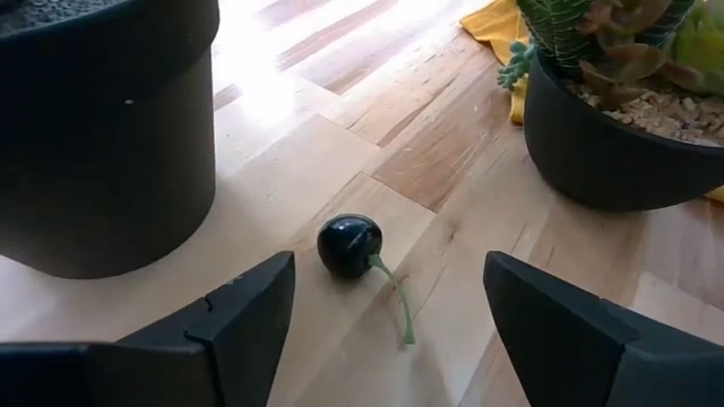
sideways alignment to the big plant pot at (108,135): Left: 2.8 inches.
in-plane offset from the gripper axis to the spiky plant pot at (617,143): Right: 3.5 inches, up: 1.2 inches.
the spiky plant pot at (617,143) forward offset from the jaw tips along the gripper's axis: 1.8 inches.
